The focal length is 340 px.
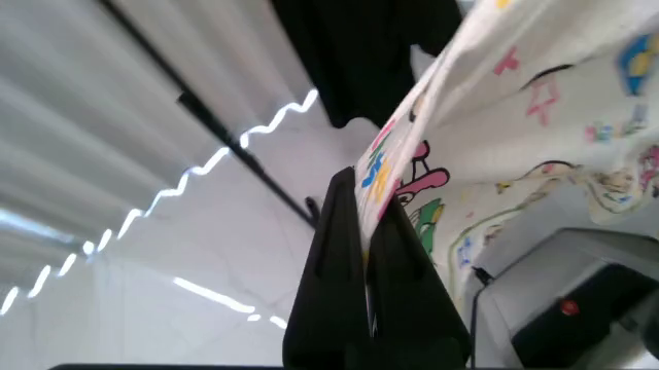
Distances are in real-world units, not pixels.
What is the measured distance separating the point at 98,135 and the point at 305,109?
0.831 meters

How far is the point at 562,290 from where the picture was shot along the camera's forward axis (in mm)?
674

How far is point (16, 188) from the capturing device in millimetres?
1171

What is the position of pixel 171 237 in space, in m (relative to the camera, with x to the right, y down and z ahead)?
(-0.696, 0.222, 1.477)

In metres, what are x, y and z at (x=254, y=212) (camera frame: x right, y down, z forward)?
(-0.309, 0.103, 1.409)

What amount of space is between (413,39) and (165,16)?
81.0 cm

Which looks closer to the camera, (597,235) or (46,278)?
(597,235)

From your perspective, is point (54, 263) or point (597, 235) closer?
point (597, 235)

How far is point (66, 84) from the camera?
3.240 ft

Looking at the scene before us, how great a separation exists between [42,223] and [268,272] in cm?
95.6

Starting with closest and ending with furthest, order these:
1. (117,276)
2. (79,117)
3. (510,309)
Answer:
(510,309) < (79,117) < (117,276)

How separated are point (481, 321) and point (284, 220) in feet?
2.703

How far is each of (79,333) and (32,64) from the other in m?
1.102

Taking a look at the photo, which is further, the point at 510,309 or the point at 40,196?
the point at 40,196

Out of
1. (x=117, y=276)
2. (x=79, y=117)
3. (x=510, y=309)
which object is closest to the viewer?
(x=510, y=309)

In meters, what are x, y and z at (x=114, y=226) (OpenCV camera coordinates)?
(-0.986, 0.179, 1.530)

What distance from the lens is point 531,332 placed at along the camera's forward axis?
65.9cm

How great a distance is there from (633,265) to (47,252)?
2.001 metres

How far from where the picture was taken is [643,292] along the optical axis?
0.627m

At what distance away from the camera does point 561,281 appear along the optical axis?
68.2 centimetres

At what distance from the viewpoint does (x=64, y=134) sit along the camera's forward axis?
1094mm

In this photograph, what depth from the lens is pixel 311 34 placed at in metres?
0.733

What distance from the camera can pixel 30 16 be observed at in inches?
32.64
